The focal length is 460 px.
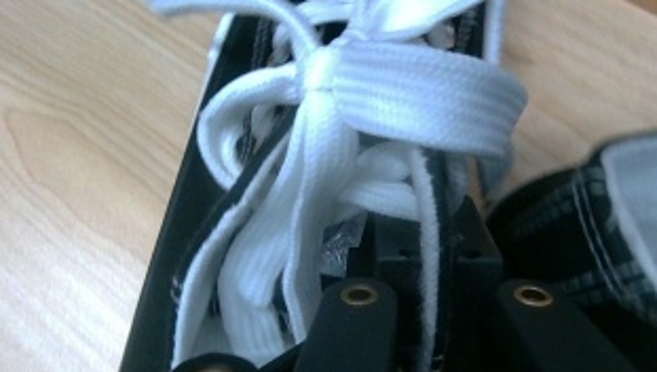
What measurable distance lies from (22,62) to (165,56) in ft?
0.185

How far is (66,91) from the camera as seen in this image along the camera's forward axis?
0.184 m

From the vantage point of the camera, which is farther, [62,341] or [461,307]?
[62,341]

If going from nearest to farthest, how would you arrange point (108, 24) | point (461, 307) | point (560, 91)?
point (461, 307), point (560, 91), point (108, 24)

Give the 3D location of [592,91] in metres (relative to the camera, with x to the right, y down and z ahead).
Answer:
(0.095, -0.034, 0.158)

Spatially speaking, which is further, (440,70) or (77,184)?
(77,184)

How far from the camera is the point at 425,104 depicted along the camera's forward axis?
82 millimetres

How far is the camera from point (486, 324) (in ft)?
0.241

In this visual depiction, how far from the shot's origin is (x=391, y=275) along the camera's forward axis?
8.1 centimetres

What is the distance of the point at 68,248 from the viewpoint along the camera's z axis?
0.160 meters

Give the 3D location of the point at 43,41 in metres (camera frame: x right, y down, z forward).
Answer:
(-0.112, -0.057, 0.195)

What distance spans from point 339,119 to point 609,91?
0.124 meters

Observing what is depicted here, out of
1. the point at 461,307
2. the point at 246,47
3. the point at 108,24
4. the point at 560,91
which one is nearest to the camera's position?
the point at 461,307

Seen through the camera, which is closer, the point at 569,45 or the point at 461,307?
the point at 461,307

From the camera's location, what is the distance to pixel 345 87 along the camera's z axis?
8.6cm

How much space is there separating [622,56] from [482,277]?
0.134m

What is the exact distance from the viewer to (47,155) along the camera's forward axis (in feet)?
0.572

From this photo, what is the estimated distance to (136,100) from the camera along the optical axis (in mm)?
179

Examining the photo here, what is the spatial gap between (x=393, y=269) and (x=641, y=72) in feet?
0.462

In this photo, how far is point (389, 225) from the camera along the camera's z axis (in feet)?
0.294

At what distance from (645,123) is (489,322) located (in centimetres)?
12.5

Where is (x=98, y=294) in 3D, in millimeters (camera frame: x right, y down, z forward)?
(-73, 35, 152)

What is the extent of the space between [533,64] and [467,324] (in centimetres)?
12.1
